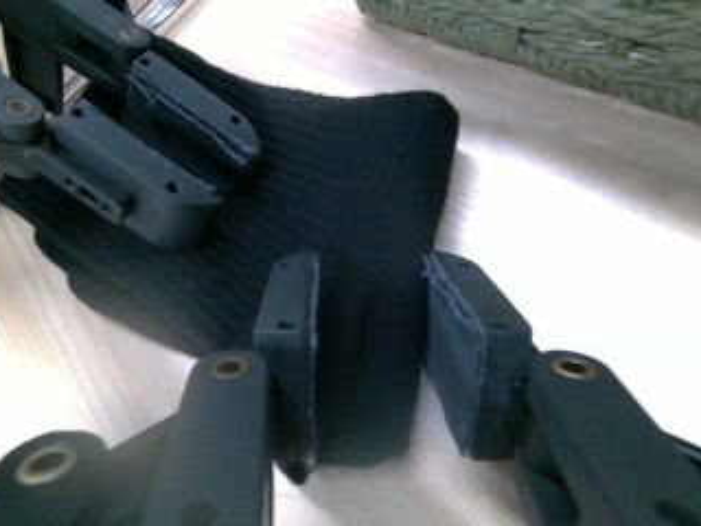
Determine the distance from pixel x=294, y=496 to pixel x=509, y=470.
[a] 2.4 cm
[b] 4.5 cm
b
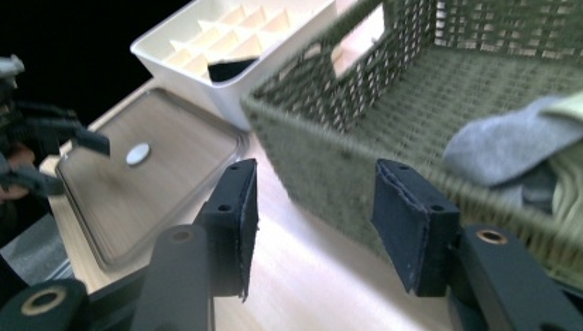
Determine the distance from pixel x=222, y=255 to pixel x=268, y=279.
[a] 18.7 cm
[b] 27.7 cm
a
